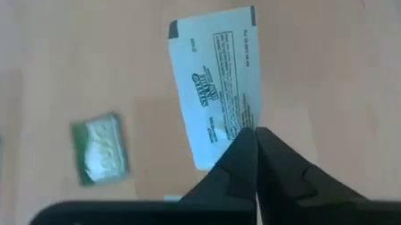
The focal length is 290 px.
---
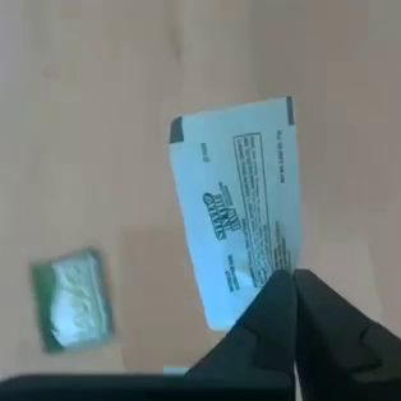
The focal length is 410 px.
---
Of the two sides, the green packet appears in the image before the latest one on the left.
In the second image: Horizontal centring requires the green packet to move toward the right.
